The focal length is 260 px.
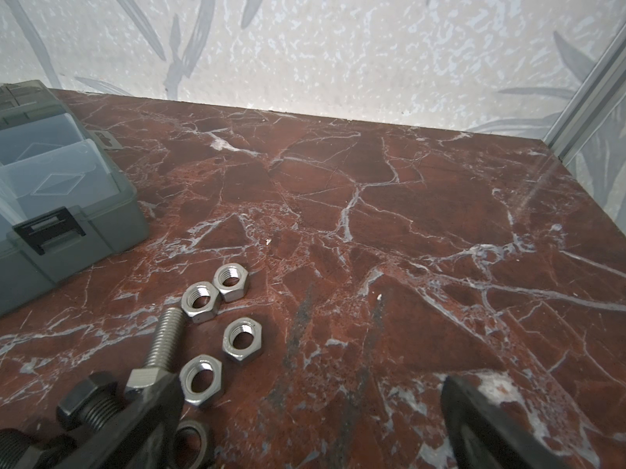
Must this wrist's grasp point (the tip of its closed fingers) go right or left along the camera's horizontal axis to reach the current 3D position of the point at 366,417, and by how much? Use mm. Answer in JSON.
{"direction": "right", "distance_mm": 33}

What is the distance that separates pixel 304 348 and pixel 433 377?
0.084m

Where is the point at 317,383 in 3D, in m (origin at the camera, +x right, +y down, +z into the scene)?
(0.003, 0.086, 0.161)

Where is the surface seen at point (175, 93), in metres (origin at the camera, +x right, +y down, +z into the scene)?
(-0.226, -0.216, 0.433)

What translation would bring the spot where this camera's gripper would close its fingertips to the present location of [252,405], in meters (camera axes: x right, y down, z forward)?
(-0.032, 0.042, 0.057)

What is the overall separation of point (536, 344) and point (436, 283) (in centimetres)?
7.3

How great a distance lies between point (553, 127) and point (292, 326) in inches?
18.62

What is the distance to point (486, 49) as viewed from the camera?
0.350m

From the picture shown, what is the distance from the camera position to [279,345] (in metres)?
0.175

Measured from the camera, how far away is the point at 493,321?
0.647ft

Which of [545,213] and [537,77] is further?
[537,77]

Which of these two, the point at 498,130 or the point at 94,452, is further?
the point at 498,130

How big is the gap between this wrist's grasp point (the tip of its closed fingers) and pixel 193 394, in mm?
86

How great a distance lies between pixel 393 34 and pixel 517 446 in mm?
415

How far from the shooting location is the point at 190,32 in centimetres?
37.5

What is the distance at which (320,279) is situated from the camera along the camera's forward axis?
0.695ft

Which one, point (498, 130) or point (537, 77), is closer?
point (537, 77)

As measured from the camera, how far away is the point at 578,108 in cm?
36.7

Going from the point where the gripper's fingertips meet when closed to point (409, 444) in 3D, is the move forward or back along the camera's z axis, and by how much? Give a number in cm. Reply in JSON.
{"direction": "forward", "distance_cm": 5.1}

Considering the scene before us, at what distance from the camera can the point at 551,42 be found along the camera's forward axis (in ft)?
1.107

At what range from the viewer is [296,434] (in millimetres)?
144

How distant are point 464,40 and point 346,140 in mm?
192

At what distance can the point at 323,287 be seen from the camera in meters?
0.206

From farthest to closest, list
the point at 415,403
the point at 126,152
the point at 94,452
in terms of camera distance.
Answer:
the point at 126,152 > the point at 415,403 > the point at 94,452

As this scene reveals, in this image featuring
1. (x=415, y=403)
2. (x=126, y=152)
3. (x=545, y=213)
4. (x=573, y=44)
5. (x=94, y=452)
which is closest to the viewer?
(x=94, y=452)

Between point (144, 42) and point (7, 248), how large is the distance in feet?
1.213

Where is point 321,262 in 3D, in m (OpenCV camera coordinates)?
(0.007, 0.022, 0.222)
